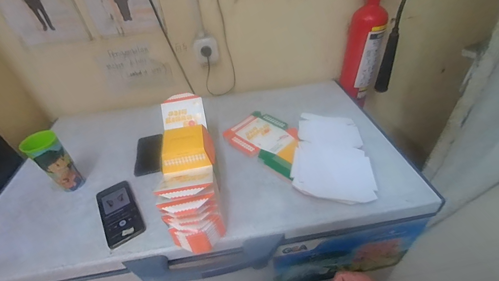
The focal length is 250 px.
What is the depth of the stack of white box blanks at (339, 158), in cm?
67.3
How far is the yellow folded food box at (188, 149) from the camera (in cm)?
56.2
